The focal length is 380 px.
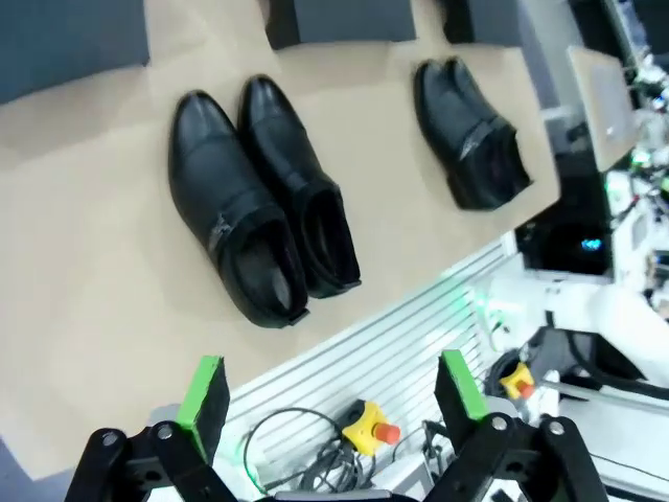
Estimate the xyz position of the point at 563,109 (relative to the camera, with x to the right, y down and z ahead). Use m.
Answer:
(2.016, -1.292, 2.720)

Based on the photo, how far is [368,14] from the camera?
0.438m

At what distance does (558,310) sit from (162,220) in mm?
784

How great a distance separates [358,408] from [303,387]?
0.121 meters

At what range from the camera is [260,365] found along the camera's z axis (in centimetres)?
44.9

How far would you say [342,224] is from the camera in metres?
0.400

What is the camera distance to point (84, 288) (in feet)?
1.107

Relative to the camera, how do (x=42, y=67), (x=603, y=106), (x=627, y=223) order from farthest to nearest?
(x=627, y=223)
(x=603, y=106)
(x=42, y=67)

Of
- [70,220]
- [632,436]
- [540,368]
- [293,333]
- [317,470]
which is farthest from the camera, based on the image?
[632,436]

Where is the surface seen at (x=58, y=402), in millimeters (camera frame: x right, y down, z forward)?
(-304, 160, 316)

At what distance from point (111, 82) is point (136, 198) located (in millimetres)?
139

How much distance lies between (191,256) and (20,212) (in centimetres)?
20.4

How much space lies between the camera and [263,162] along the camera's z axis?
0.390 meters

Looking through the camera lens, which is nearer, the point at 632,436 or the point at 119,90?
the point at 119,90

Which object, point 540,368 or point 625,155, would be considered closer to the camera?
point 540,368

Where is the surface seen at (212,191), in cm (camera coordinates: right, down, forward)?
(-11.8, -6.3, 35.2)

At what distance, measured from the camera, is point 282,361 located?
0.466 metres

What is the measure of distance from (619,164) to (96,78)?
2.193 meters

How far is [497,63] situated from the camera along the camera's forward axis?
0.720 m

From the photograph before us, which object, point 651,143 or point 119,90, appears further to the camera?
point 651,143

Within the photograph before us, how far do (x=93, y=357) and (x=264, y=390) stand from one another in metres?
0.316

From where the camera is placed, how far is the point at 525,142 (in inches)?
30.44

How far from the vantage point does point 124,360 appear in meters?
0.361
